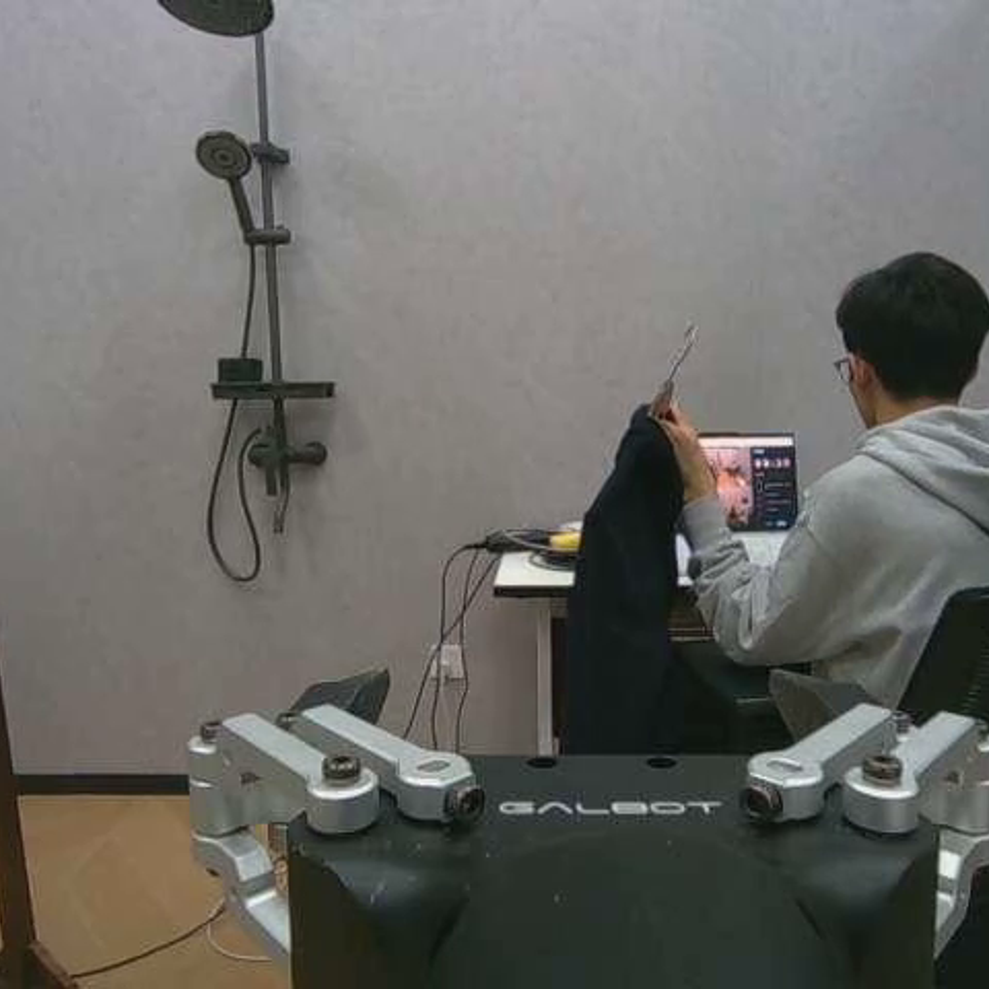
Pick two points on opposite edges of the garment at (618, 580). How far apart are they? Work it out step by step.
Real size: about 13.7 cm
Endpoints: (576, 580), (675, 581)
Size in the image = sqrt((675 - 576)^2 + (581 - 580)^2) = 99 px
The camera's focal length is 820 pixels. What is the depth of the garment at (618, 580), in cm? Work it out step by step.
Distance = focal length * real size / size in the image = 820 * 13.7 / 99 = 113.5 cm
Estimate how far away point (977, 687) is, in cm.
84.3
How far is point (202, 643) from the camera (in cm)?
215.0
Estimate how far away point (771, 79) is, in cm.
189.2
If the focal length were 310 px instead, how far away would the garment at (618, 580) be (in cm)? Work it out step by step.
Distance = focal length * real size / size in the image = 310 * 13.7 / 99 = 42.9 cm
